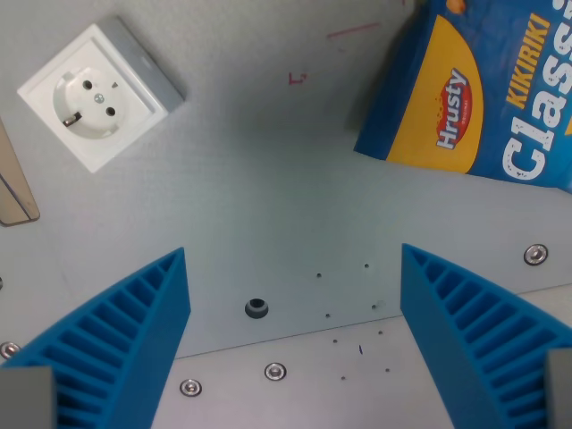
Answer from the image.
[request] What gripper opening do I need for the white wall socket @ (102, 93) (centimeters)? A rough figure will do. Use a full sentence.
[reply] The estimated width of the white wall socket @ (102, 93) is 7 centimeters.
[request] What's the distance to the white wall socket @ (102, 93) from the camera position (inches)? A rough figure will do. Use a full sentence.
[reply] The estimated depth of the white wall socket @ (102, 93) from the camera is 12 inches.
